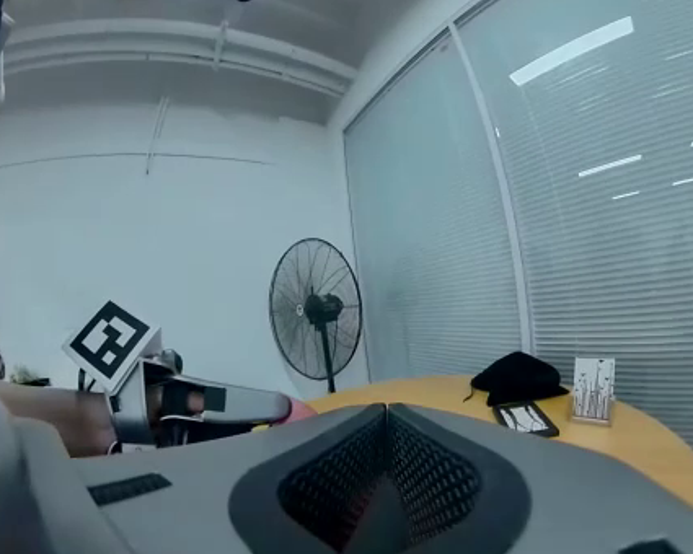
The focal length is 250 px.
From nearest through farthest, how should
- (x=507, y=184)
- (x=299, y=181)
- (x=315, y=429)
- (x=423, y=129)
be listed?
(x=315, y=429) < (x=507, y=184) < (x=423, y=129) < (x=299, y=181)

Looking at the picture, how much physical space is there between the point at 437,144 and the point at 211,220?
1.333 metres

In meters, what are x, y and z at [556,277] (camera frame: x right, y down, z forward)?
(0.643, 0.000, 0.590)

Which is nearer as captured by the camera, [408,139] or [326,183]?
[408,139]

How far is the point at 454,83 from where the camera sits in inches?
34.31

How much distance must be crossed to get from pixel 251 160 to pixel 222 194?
0.321m

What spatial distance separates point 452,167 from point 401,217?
370 mm

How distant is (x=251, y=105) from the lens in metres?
1.635

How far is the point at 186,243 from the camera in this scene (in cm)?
136.3

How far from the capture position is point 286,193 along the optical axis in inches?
65.73

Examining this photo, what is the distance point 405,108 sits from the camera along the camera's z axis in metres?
1.151

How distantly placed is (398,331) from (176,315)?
4.052 feet

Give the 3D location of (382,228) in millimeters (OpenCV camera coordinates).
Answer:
(197, -272, 1364)

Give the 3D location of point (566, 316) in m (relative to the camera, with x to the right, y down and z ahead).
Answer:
(0.661, 0.122, 0.559)

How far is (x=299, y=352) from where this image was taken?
136.4cm

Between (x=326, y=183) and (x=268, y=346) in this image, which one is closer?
(x=268, y=346)

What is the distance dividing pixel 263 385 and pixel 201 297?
0.626 metres

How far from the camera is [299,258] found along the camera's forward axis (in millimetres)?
1378

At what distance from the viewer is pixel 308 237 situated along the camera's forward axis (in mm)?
1694

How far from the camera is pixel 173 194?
135.6 centimetres

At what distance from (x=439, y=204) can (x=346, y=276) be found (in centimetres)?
65.0

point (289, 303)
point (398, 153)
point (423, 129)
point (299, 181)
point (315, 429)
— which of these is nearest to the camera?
point (315, 429)

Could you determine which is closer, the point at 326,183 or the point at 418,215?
the point at 418,215
